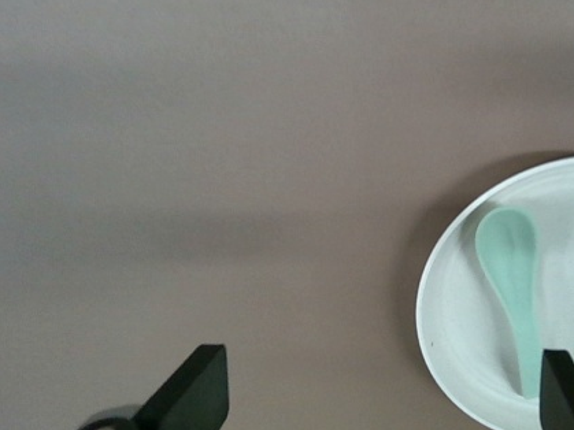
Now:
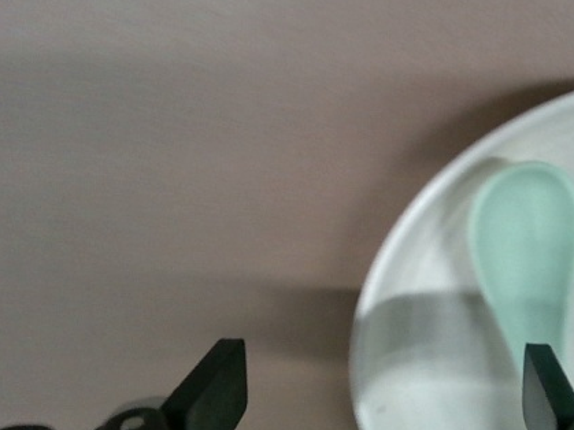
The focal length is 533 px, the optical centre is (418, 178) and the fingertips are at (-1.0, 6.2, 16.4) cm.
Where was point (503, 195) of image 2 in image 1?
[494, 224]
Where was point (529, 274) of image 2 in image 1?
[511, 264]
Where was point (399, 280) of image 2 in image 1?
[438, 270]
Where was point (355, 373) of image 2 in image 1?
[418, 330]
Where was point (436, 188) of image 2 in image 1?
[456, 221]
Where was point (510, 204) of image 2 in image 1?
[498, 230]
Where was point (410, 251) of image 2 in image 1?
[443, 255]
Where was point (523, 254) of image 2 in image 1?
[507, 252]
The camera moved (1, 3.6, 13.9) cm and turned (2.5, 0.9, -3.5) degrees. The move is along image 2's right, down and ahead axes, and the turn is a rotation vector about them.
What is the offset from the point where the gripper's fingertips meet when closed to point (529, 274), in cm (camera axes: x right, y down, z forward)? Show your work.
Match in image 1: (511, 264)
Lens distortion: small
Corrected for the turn = (511, 264) rotated by (-2.5, -0.9, 3.5) degrees = (497, 293)
Shift in x = 497 - 529 = -32 px
Pixels from centre = 497 - 418 = 79 px
Depth = (focal length * move right - pixels from centre * move ahead) / shift = (533 * 1 - 79 * 13.9) / (-32) = (533 - 1098.1) / (-32) = -565.1 / (-32) = 17.7 cm
Right of the camera = (x - centre x) * depth / focal length = (529 - 418) * 17.7 / 533 = 3.7 cm
Down from the camera = (y - centre y) * depth / focal length = (274 - 178) * 17.7 / 533 = 3.2 cm
Offset = (right, down, depth) - fingertips = (3.7, 3.2, 17.7) - (-1.0, 6.2, 16.4) = (4.7, -3.0, 1.3) cm
Between the fingers? no
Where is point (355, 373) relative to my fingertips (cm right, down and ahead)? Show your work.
Match in image 1: (418, 330)
Lens distortion: small
Corrected for the turn = (418, 330) rotated by (-2.5, -0.9, 3.5) degrees = (399, 355)
Shift in x = 399 - 355 = 44 px
Pixels from centre = 399 - 418 = -19 px
Depth = (focal length * move right - pixels from centre * move ahead) / shift = (533 * 1 - (-19) * 13.9) / 44 = (533 - (-264.1)) / 44 = 797.1 / 44 = 18.1 cm
Right of the camera = (x - centre x) * depth / focal length = (355 - 418) * 18.1 / 533 = -2.1 cm
Down from the camera = (y - centre y) * depth / focal length = (373 - 178) * 18.1 / 533 = 6.6 cm
Offset = (right, down, depth) - fingertips = (-2.1, 6.6, 18.1) - (-1.0, 6.2, 16.4) = (-1.1, 0.4, 1.7) cm
Between the fingers? no
